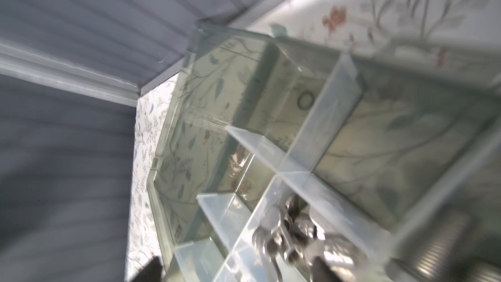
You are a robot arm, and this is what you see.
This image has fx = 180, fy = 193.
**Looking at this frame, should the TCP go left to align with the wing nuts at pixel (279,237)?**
No

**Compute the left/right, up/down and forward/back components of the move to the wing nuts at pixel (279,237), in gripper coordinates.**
3.4 cm to the right, 2.4 cm down, 3.9 cm forward

